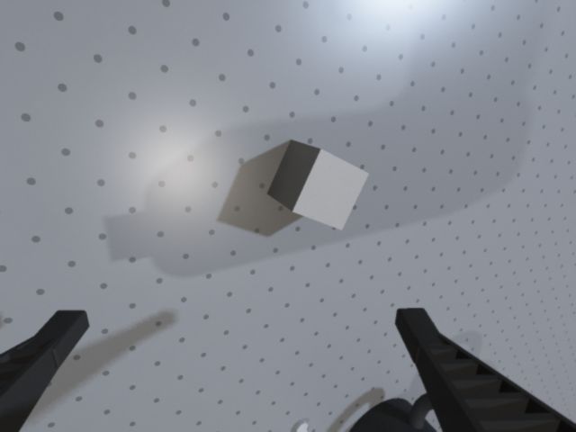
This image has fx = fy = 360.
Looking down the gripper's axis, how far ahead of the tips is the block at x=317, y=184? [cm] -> 4.1cm
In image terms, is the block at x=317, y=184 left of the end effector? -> No
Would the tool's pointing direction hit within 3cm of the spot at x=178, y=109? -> No
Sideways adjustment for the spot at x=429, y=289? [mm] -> Right 112mm
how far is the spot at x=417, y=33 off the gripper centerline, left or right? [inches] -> Right 3.1in
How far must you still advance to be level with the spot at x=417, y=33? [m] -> 0.094m
